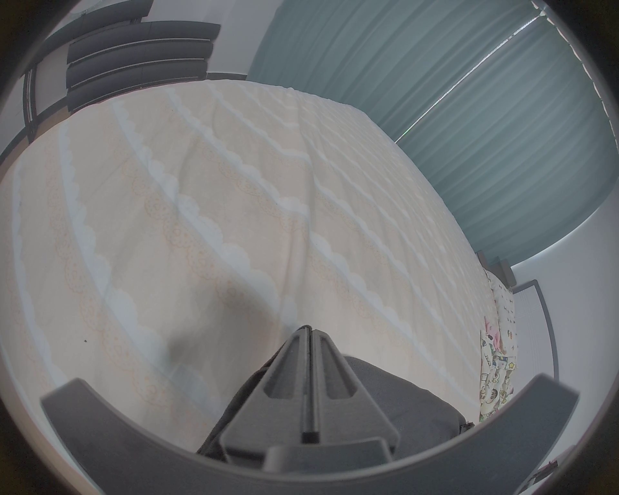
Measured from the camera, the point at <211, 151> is 147 mm away.
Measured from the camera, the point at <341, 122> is 433 mm away.
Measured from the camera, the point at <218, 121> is 173 mm away.
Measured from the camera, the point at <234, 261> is 113 mm away.
